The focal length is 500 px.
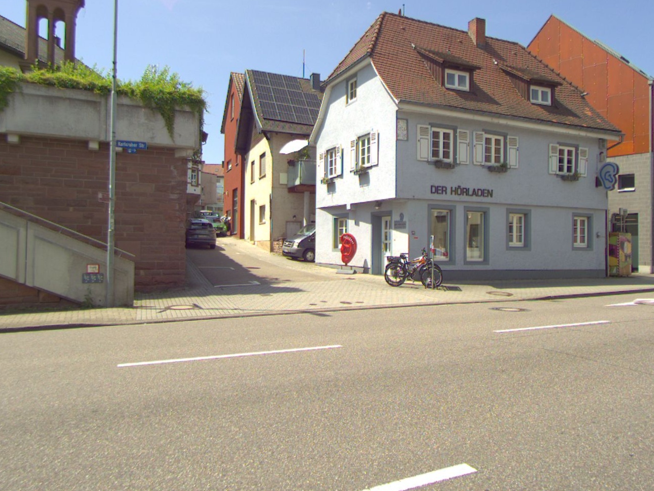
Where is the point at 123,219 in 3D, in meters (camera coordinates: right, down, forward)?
(-5.71, -0.70, 13.62)

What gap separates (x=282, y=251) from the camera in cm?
2696

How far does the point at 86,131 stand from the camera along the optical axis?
1277 centimetres

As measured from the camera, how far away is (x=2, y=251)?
992 cm

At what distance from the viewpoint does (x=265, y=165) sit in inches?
1132

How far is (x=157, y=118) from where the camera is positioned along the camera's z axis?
13597mm

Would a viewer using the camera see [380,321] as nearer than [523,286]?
Yes

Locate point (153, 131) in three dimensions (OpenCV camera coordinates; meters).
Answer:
(-4.83, -3.05, 13.55)

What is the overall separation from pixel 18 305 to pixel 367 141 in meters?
12.3

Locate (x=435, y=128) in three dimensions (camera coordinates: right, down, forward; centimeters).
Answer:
(379, -395, 1773)

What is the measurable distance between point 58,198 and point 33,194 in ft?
1.90

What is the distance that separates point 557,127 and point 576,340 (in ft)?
47.3

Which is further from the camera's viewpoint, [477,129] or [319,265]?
[319,265]

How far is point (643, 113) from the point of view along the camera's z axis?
86.7ft

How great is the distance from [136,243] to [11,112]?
4.42m

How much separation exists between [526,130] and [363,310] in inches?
483

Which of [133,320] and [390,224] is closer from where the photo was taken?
[133,320]

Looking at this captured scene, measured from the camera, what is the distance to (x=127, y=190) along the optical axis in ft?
44.8

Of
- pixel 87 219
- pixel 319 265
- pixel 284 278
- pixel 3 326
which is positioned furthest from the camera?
pixel 319 265

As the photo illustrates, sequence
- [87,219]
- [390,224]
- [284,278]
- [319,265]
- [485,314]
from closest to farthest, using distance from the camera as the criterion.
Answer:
1. [485,314]
2. [87,219]
3. [284,278]
4. [390,224]
5. [319,265]

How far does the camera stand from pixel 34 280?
401 inches

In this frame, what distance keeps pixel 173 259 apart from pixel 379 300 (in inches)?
240

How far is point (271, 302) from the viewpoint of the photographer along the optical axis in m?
11.9
